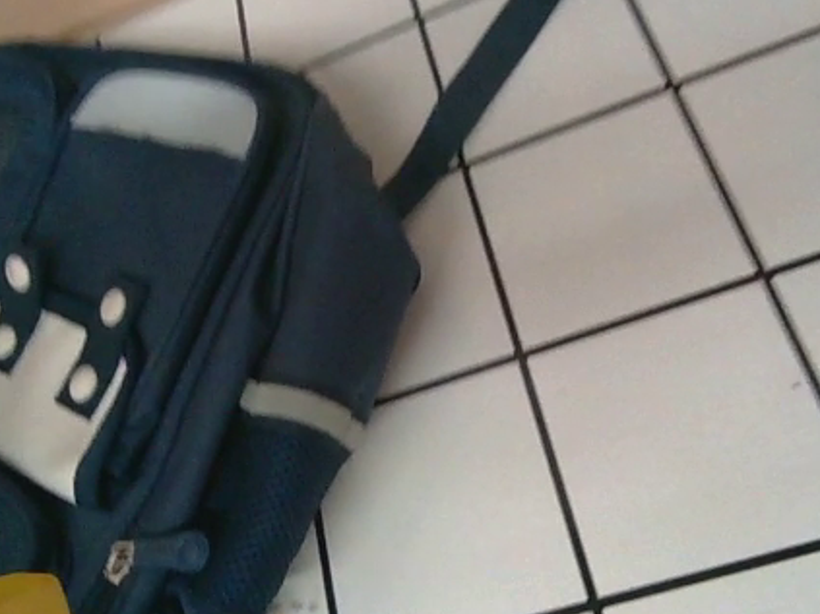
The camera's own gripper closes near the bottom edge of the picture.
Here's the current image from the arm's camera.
Prompt: In the left-right direction, how far is the backpack at (111, 277) from the fingers? Use mm. Positive means right.
Response: -136

Prompt: Please say distance from gripper finger tip until the zipper slider at (181, 552). Use mm.
Response: 196

